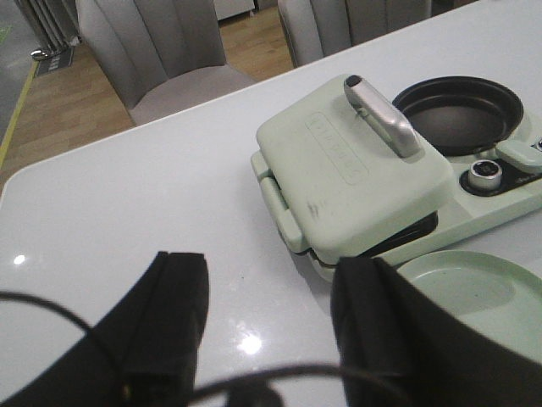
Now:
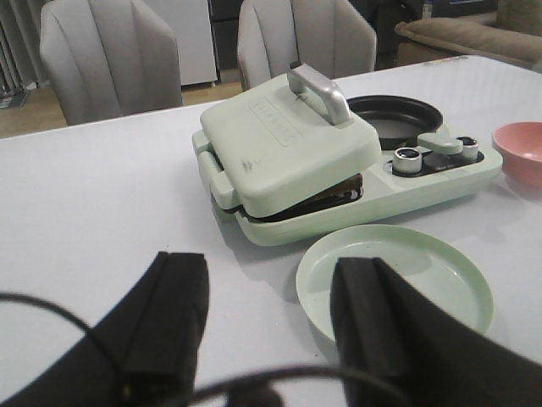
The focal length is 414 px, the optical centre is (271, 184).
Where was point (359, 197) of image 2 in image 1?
[434, 226]
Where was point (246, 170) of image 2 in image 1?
[313, 215]
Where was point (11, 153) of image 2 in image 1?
[81, 170]
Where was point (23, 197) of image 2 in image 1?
[103, 224]
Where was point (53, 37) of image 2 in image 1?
[90, 12]
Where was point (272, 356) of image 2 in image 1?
out of view
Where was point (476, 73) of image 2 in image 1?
out of view
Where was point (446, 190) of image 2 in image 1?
[530, 205]
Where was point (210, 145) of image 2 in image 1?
[270, 171]
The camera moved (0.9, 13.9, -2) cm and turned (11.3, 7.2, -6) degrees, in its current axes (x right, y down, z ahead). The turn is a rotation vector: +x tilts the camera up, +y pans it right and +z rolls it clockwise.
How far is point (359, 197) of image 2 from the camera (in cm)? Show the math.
Match in image 1: (434, 226)
Lens distortion: small
Without the rotation = (434, 226) rotated by (-11.3, -7.2, 6) degrees = (373, 322)
Disparity in y = 322 - 197 = 125 px
Pixels from centre = 322 - 184 = 138 px
Depth = (focal length · move down - pixels from centre · move ahead) / disparity = (414 · 13.9 - 138 · (-2)) / 125 = (5754.6 - (-276)) / 125 = 6030.6 / 125 = 48.2 cm
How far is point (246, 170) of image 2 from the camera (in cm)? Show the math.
Match in image 1: (313, 215)
Lens distortion: small
Without the rotation = (313, 215) rotated by (-11.3, -7.2, 6) degrees = (253, 301)
Disparity in y = 301 - 170 = 131 px
Pixels from centre = 301 - 184 = 117 px
Depth = (focal length · move down - pixels from centre · move ahead) / disparity = (414 · 13.9 - 117 · (-2)) / 131 = (5754.6 - (-234)) / 131 = 5988.6 / 131 = 45.7 cm
